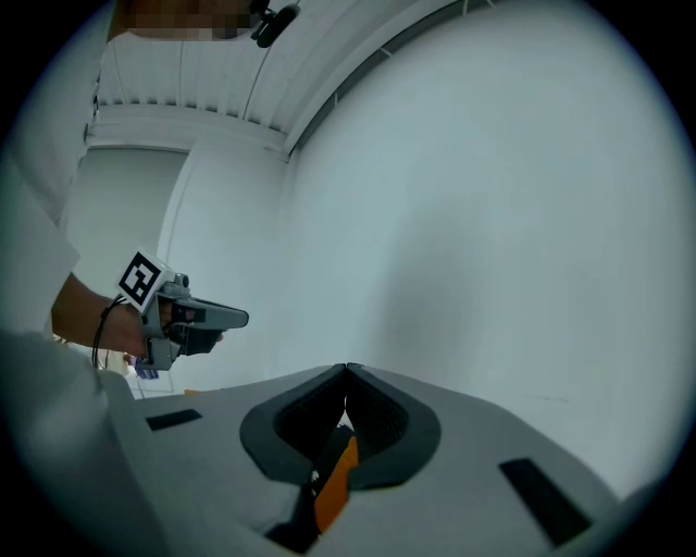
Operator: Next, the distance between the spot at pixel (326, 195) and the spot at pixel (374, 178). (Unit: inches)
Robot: 15.4 inches.
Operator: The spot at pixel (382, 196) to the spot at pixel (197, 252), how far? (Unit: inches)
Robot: 59.3 inches.
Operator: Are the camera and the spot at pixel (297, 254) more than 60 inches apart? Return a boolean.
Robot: False
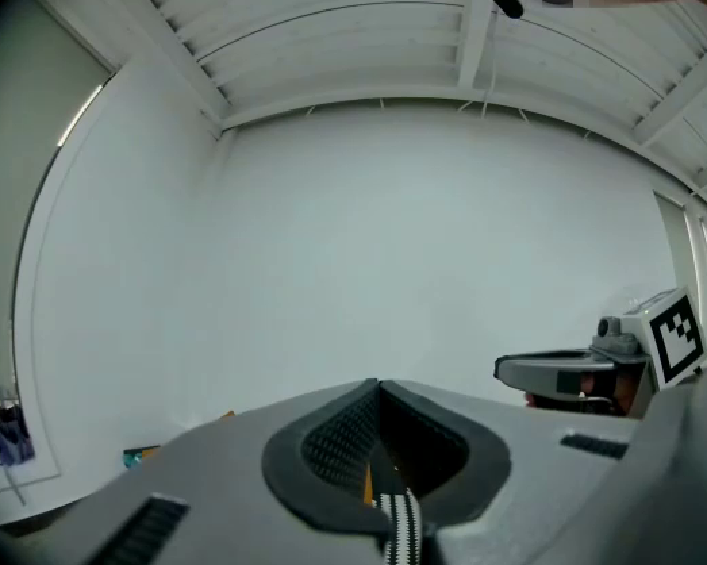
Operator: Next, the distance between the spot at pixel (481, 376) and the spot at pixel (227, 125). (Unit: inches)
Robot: 107.0 inches.
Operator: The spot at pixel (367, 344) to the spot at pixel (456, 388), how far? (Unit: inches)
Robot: 19.9 inches.
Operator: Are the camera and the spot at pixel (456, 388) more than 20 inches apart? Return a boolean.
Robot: True
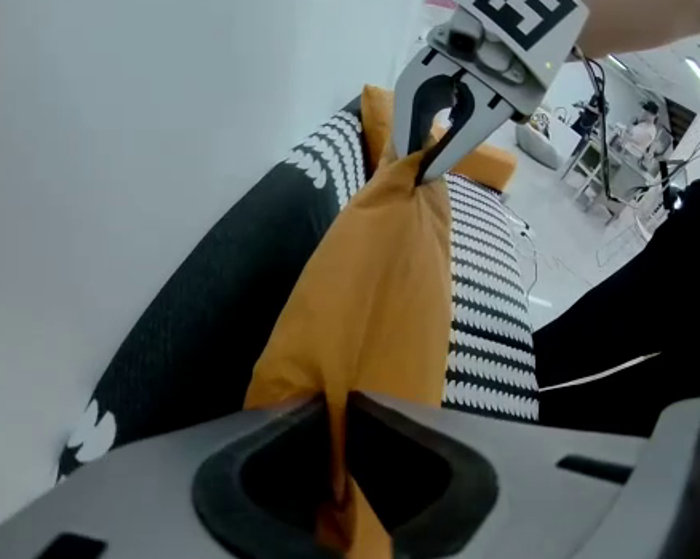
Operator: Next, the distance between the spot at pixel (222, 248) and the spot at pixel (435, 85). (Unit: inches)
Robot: 9.8 inches.
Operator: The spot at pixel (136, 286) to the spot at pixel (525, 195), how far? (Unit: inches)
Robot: 99.8 inches.
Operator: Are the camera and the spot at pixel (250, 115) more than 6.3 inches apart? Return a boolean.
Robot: True
